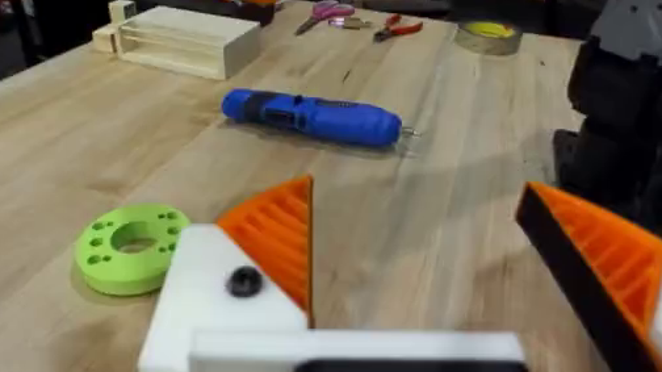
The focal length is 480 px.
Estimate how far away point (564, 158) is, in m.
0.51
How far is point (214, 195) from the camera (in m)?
0.45
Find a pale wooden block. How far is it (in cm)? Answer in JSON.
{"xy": [189, 40], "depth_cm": 67.7}
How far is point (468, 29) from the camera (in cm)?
81.3
